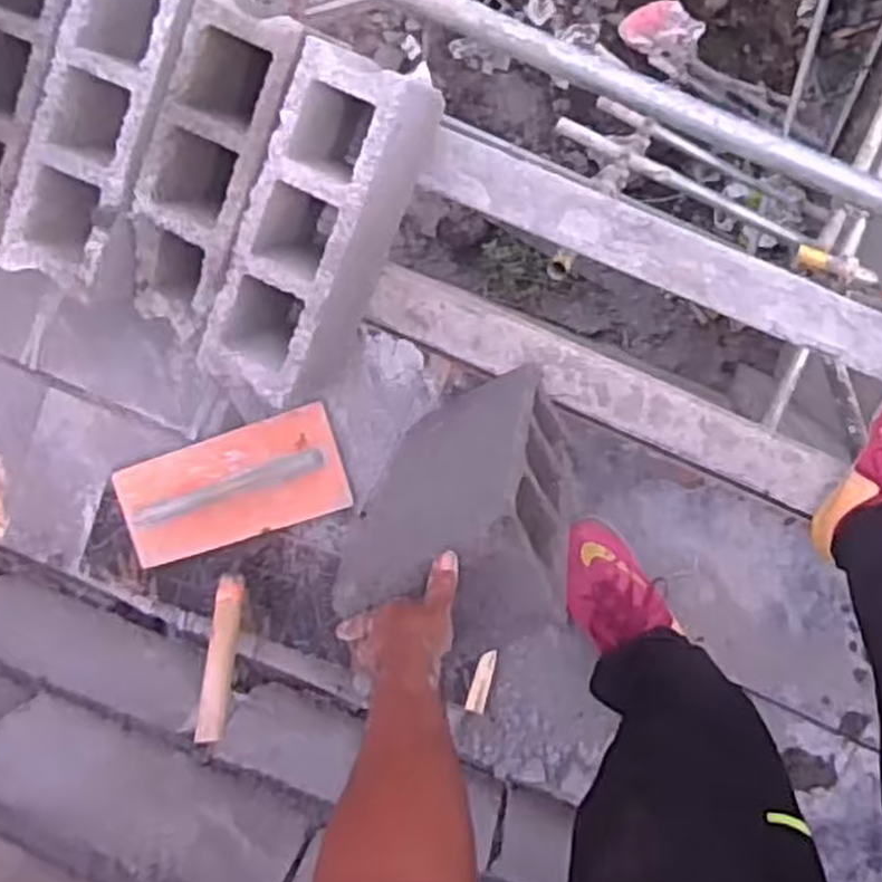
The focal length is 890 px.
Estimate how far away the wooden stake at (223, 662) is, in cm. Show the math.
Edges: (234, 574), (206, 747)
True span ~ 23.1 cm
Apparent span = sqrt((234 - 206)**2 + (747 - 574)**2) = 175 px
Distance from the camera = focal length * true span / apparent span = 890 * 23.1 / 175 = 117.5 cm
